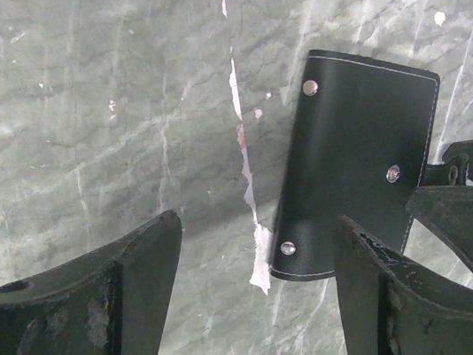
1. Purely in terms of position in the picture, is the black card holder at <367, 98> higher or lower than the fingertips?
higher
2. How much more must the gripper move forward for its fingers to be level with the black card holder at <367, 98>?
around 2.2 inches
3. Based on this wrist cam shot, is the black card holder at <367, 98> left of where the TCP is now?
no
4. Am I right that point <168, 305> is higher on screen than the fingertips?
no
